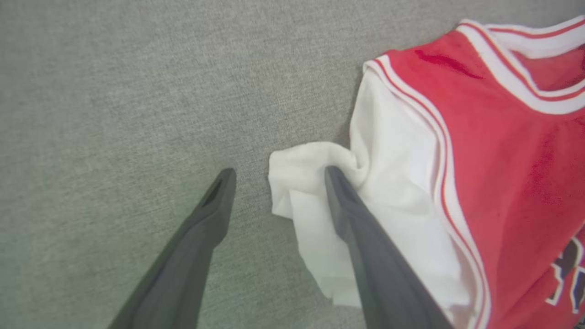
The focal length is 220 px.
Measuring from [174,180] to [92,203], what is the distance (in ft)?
0.136

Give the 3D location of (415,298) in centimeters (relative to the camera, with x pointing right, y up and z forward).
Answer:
(3.0, -3.4, 5.3)

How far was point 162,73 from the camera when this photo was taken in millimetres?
122

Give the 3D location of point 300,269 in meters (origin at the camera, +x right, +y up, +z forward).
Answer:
(0.006, -0.060, 0.120)

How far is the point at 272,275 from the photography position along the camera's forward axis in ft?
0.386

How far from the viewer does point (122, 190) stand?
0.112m

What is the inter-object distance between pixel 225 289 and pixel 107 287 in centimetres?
5.8

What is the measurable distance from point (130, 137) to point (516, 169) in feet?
0.745

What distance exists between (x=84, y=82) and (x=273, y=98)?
0.102m

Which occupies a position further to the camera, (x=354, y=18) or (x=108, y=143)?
(x=354, y=18)

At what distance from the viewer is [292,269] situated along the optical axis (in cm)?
12.0

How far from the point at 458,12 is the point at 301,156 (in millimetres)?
164

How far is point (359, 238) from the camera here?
71 millimetres

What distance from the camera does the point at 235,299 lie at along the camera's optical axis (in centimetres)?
11.4

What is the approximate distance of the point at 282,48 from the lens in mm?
133

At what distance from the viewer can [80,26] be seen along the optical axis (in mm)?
121

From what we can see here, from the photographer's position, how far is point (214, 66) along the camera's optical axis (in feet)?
0.415

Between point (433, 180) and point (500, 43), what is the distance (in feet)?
0.378

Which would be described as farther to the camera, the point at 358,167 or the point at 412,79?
the point at 412,79

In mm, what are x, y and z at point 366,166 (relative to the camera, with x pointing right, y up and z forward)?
(37, -4, 111)

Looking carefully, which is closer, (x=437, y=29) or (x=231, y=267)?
(x=231, y=267)
